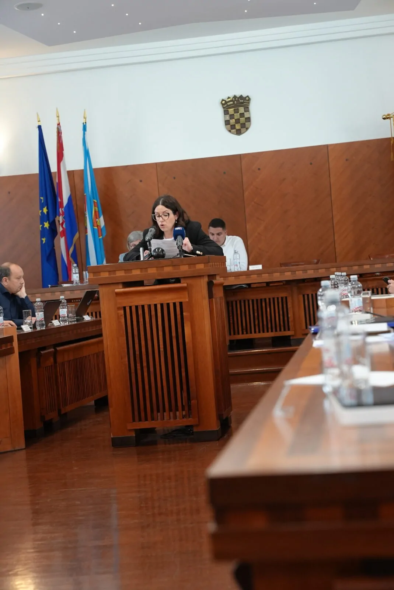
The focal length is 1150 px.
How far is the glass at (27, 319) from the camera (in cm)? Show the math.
Edge pixels: (29, 309), (30, 328)
Physical span ≈ 13.3 cm
Span in pixels = √((30 - 29)² + (328 - 309)²) = 19 px
Distance = focal length × physical span / span in pixels = 1150 × 13.3 / 19 = 805.0 cm
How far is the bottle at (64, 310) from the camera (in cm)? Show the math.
Edge pixels: (62, 295), (64, 325)
Physical span ≈ 22.6 cm
Span in pixels = √((64 - 62)² + (325 - 295)²) = 30 px
Distance = focal length × physical span / span in pixels = 1150 × 22.6 / 30 = 866.3 cm
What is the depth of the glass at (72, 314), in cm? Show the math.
Edge pixels: (71, 304), (72, 323)
Physical span ≈ 14.8 cm
Span in pixels = √((72 - 71)² + (323 - 304)²) = 19 px
Distance = focal length × physical span / span in pixels = 1150 × 14.8 / 19 = 895.8 cm
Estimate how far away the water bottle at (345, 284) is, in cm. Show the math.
Edge pixels: (345, 272), (345, 298)
Physical span ≈ 18.4 cm
Span in pixels = 298 - 272 = 26 px
Distance = focal length × physical span / span in pixels = 1150 × 18.4 / 26 = 813.8 cm
